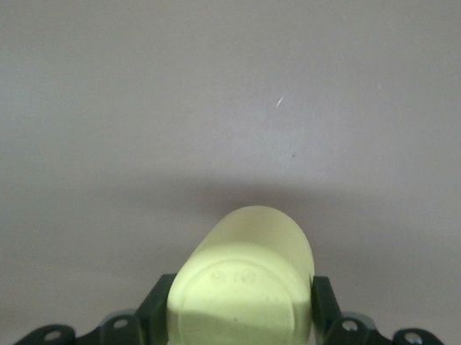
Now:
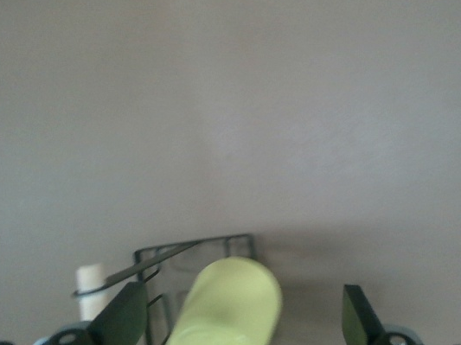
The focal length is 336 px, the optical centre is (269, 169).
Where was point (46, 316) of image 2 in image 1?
out of view
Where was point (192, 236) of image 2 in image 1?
out of view
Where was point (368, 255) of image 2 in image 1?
[21, 283]
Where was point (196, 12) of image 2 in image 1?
out of view
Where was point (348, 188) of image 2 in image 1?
[19, 210]
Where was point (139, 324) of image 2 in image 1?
on the gripper
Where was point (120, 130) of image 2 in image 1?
out of view
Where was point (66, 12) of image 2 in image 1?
out of view
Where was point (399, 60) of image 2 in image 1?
[108, 89]
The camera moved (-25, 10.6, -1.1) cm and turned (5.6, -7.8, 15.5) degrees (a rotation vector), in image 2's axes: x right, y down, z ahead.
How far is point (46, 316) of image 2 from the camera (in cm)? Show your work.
Same point in image 1: out of view, so can't triangulate
Estimated depth ~ 38.3 cm
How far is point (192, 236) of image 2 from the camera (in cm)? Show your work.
Same point in image 1: out of view, so can't triangulate
Estimated depth ~ 36.4 cm
